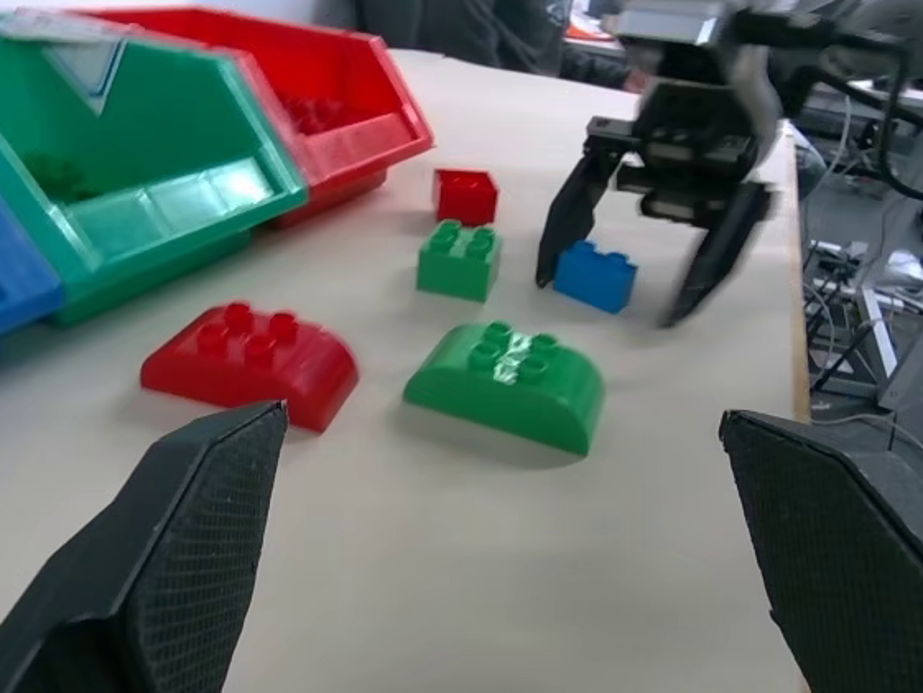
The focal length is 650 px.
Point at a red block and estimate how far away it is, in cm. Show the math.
Position in the image: (236, 356)
Edge pixels: (171, 339), (354, 385)
Span in the image = √((354 - 171)² + (385 - 339)²) = 189 px
Actual span ≈ 6.0 cm
Distance = focal length × actual span / span in the image = 650 × 6.0 / 189 = 20.6 cm
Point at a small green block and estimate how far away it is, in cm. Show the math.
Position in the image: (458, 262)
Edge pixels: (420, 252), (497, 267)
Span in the image = √((497 - 420)² + (267 - 252)²) = 78 px
Actual span ≈ 3.4 cm
Distance = focal length × actual span / span in the image = 650 × 3.4 / 78 = 28.3 cm
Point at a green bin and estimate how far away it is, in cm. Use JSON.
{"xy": [140, 191], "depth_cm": 23.1}
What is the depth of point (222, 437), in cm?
7.9
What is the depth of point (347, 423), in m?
0.207
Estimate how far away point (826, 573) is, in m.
0.074
